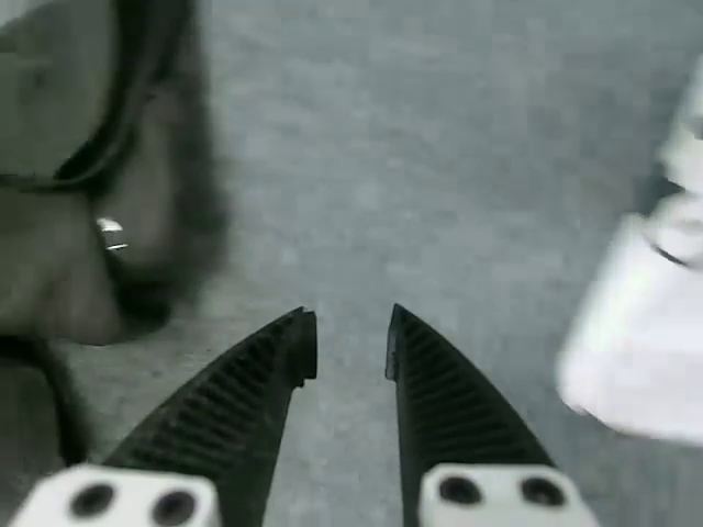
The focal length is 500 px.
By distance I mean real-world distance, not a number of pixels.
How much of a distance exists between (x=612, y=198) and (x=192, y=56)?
0.177 m

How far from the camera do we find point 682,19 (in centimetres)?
18.4

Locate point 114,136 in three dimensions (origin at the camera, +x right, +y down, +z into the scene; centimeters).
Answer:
(-9.5, -5.0, 20.6)

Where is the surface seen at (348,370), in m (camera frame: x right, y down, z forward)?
(0.001, 0.053, 0.235)

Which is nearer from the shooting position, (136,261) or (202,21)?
(202,21)

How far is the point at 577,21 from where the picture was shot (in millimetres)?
186

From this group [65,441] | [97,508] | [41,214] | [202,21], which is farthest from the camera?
[65,441]

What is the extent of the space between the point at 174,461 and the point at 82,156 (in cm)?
16.9

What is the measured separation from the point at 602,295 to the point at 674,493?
0.428ft

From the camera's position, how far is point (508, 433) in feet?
0.293

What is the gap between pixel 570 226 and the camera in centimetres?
20.9

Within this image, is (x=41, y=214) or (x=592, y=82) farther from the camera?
(x=41, y=214)

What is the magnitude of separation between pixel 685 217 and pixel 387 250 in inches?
4.39

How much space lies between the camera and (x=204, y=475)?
80mm

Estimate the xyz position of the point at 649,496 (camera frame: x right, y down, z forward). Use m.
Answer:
(0.152, 0.120, 0.250)

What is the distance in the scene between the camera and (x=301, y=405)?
24.2 cm

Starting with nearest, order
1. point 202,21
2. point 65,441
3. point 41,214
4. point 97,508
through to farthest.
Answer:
point 97,508 → point 202,21 → point 41,214 → point 65,441

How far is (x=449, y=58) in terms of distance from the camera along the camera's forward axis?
19.2 centimetres

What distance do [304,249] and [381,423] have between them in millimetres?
94

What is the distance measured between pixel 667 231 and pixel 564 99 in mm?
62

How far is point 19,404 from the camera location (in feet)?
0.813

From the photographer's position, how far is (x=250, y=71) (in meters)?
0.197
